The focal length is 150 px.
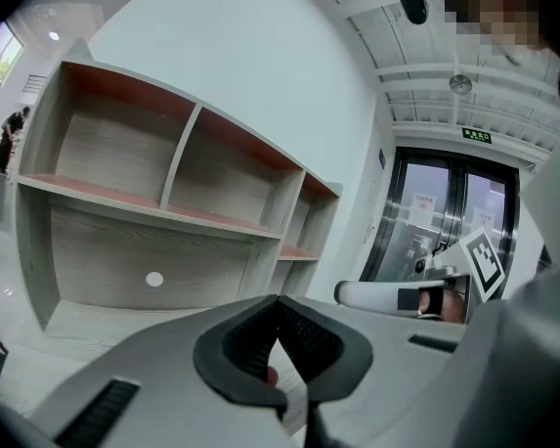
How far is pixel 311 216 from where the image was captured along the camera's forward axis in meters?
0.67

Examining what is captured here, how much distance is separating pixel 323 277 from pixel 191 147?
1050 millimetres

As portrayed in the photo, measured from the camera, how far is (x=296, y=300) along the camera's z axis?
0.10 m

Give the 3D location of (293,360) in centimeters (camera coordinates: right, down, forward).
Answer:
(1.0, 9.8, 8.3)

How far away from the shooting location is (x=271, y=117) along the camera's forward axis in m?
0.43

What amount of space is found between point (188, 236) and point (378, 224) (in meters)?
2.16

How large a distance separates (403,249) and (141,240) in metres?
2.43

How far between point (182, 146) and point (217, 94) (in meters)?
0.24

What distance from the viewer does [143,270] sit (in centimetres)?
30.5

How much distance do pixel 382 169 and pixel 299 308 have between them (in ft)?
6.58

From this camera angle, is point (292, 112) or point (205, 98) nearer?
point (205, 98)

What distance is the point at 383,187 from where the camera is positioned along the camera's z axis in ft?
5.43

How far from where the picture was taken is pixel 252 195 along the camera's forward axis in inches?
18.68

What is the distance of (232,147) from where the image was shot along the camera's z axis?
1.264 ft

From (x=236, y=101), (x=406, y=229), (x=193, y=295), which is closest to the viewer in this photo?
(x=236, y=101)

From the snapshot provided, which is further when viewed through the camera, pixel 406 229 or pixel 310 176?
pixel 406 229

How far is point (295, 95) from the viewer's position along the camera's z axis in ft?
1.52

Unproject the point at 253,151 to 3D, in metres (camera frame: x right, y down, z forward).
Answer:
(-0.072, -0.202, 0.380)

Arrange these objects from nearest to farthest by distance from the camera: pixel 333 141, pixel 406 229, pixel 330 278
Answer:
1. pixel 333 141
2. pixel 330 278
3. pixel 406 229

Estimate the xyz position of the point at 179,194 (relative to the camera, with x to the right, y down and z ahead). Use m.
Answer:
(-0.258, -0.078, 0.331)

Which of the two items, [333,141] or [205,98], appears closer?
[205,98]

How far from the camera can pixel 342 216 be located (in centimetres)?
93.8

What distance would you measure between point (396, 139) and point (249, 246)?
2.53 metres
